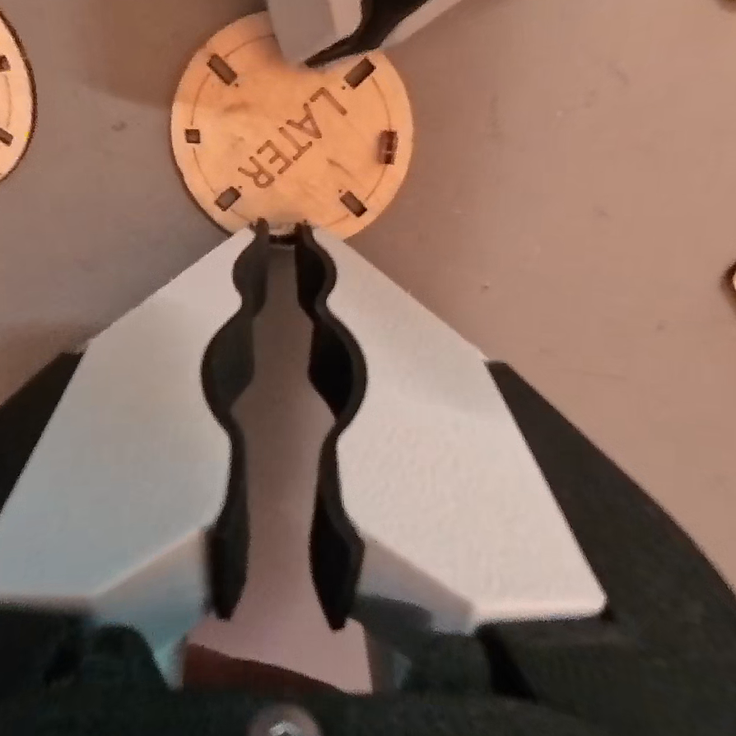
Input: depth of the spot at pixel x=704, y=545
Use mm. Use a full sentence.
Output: From where the picture was taken, the spot at pixel x=704, y=545 is about 210 mm away.
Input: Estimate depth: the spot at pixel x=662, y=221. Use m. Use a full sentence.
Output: The spot at pixel x=662, y=221 appears at a camera distance of 0.153 m.
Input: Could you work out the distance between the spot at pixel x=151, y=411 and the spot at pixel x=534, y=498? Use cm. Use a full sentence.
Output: In the real scene, the spot at pixel x=151, y=411 and the spot at pixel x=534, y=498 are separated by 4.7 cm, point to point.
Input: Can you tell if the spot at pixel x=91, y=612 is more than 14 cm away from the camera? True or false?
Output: False.
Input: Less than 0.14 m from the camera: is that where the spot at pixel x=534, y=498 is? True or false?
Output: True.
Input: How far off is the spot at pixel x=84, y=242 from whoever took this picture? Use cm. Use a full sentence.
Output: From where the picture was taken, the spot at pixel x=84, y=242 is about 15.4 cm away.
